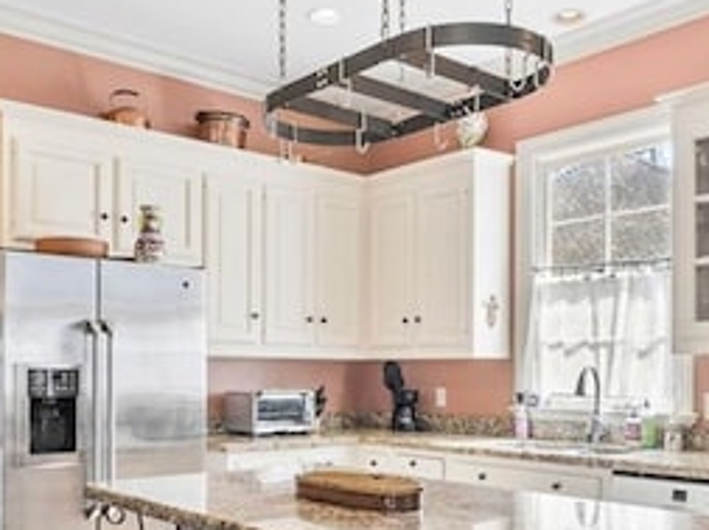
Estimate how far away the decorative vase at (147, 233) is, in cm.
390.9
